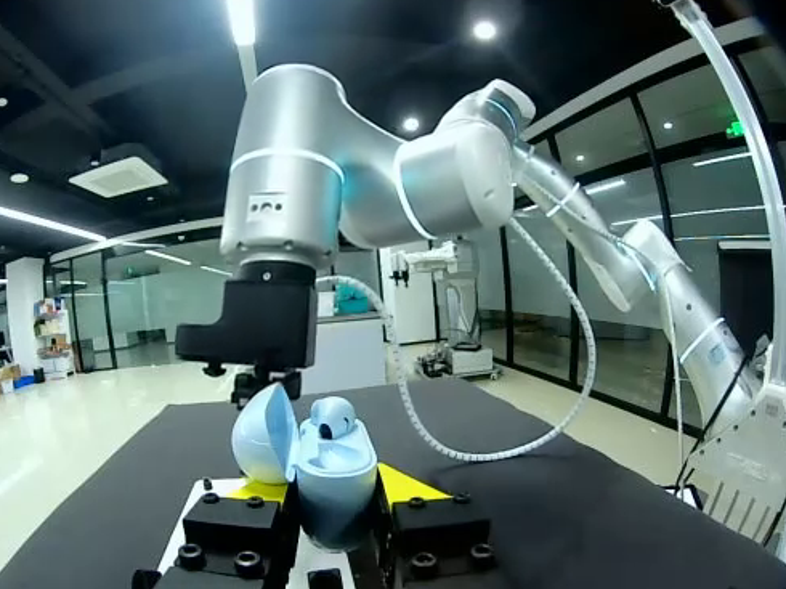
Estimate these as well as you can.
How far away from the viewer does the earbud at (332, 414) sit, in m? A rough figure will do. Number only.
0.11
